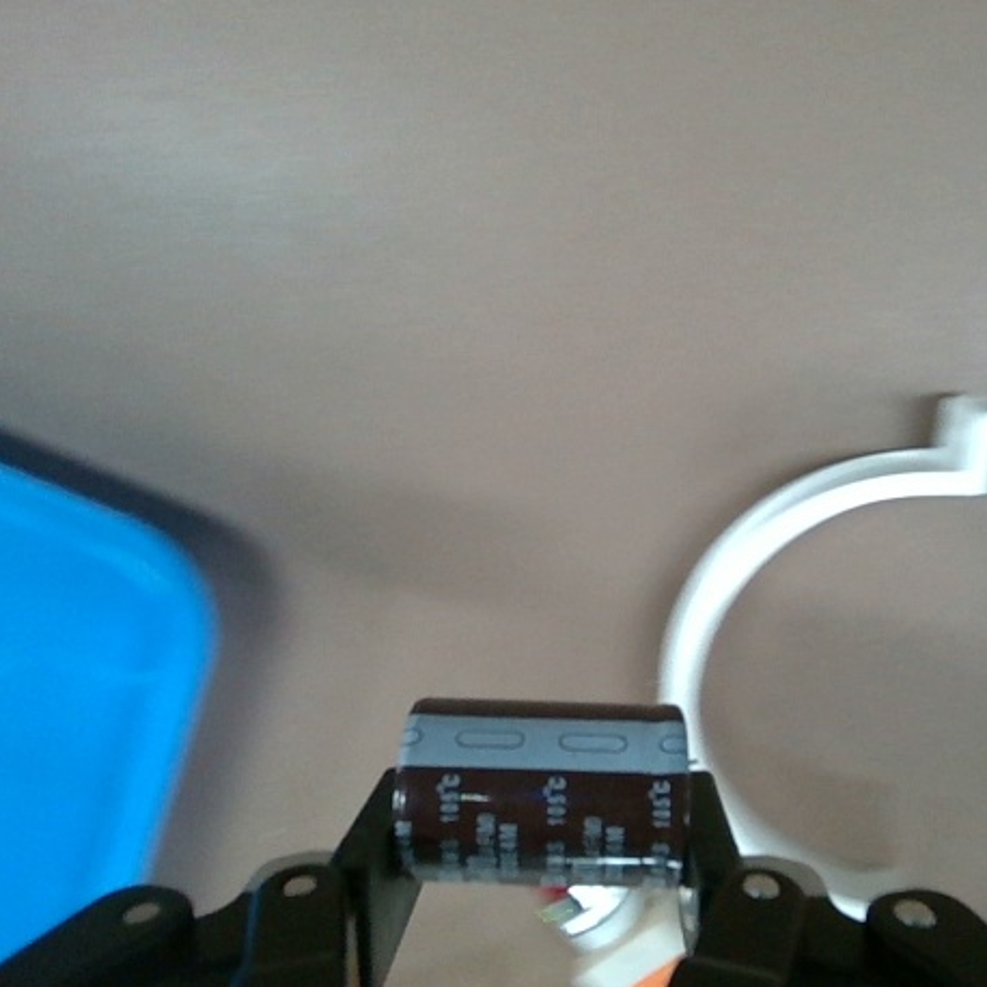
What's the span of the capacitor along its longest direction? Approximately 0.047m
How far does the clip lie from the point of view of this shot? Approximately 0.252m
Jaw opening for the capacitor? Approximately 0.030m
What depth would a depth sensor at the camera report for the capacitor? Approximately 0.133m
